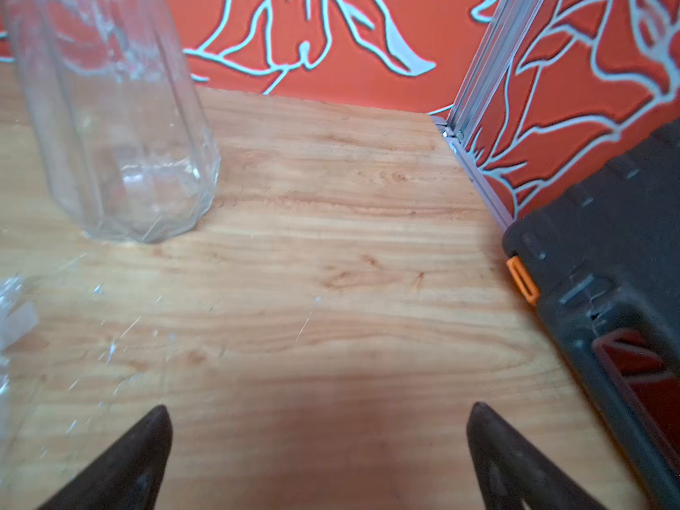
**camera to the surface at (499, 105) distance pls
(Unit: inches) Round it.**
Around 17 in

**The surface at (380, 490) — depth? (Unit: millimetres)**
Around 153 mm

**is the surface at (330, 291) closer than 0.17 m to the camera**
No

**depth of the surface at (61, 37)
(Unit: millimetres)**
Around 128 mm

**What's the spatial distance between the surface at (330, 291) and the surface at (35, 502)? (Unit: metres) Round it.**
Around 0.17 m

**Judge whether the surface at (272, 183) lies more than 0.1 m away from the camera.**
Yes

